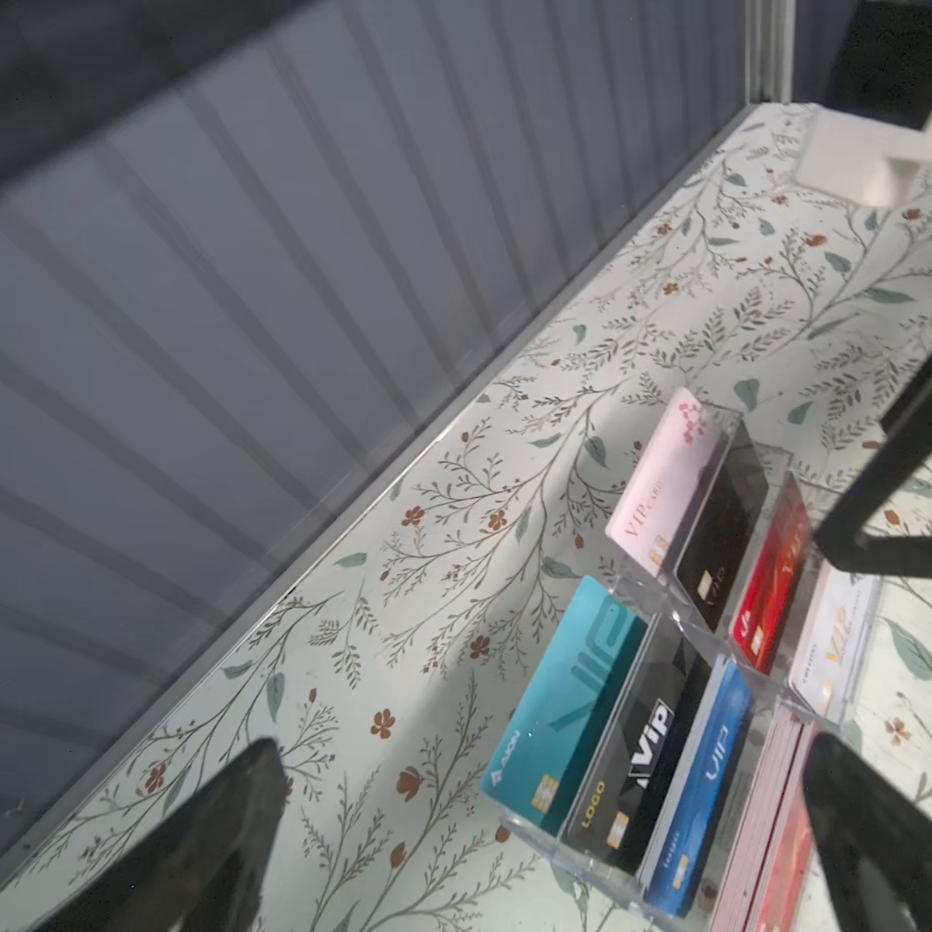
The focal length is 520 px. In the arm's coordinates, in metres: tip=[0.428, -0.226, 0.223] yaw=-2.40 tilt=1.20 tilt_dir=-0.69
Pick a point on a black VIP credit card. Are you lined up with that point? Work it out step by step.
Black VIP credit card: pixel (620, 804)
Going straight down, the gripper lands at: (657, 857)
Offset right in the image: about -0.012 m
Offset up in the image: about 0.016 m
Image right, in the arm's axes = (cos(yaw), sin(yaw)) = (cos(-2.40), sin(-2.40)) = (-0.737, -0.675)
Image up, in the arm's axes = (-sin(yaw), cos(yaw)) = (0.675, -0.737)
Move = offset right * image right + offset up * image up = -0.012 * (-0.737, -0.675) + 0.016 * (0.675, -0.737) = (0.020, -0.004) m
Target = tip + move = (0.428, -0.226) + (0.020, -0.004) = (0.448, -0.230) m
Length of the move = sqrt(0.020^2 + (-0.004)^2) = 0.02040 m
Lined up (within 0.02 m)? 0.02040 >= 0.02, so no
